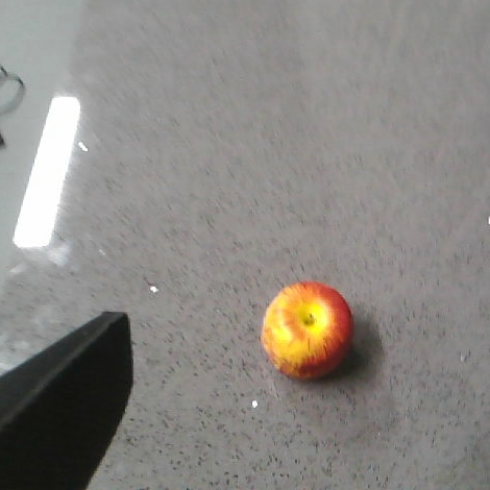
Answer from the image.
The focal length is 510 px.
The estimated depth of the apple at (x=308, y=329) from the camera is 385 mm.
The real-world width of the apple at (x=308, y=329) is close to 69 mm.
